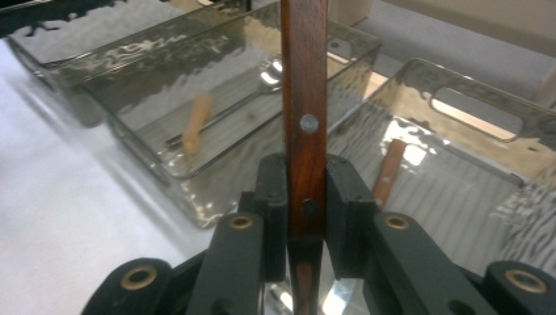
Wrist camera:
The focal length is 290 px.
Operator: what depth is pixel x=99, y=227 at
Robot: roughly 9.4 in
Operator: Which of pixel x=291, y=155 and pixel x=84, y=141 is at the front, depth-wise?
Robot: pixel x=291, y=155
Operator: Any idea how far pixel x=401, y=101 is from pixel x=84, y=141?
Robot: roughly 13.9 in
Operator: I want the depth gap: how far behind pixel x=506, y=257 is pixel x=29, y=26?
Robot: roughly 4.9 in
Operator: For this image, determine the depth of pixel x=147, y=36.
Robot: roughly 12.1 in
Operator: In this picture, how far from the camera is pixel x=401, y=101?
Robot: roughly 12.9 in
